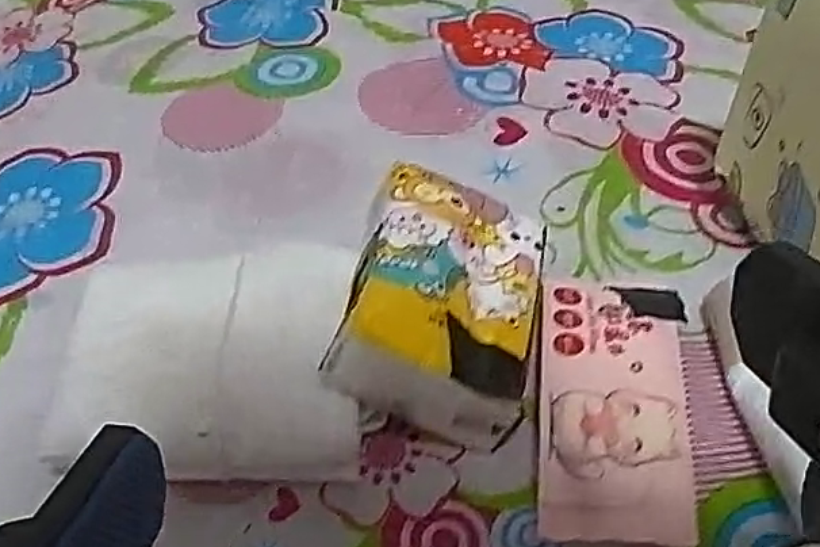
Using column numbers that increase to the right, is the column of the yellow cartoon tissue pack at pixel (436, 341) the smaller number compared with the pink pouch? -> yes
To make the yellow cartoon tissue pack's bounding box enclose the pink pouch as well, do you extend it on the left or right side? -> right
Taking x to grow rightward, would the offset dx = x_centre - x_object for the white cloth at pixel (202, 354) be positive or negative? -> positive
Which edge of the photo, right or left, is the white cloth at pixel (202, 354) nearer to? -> left
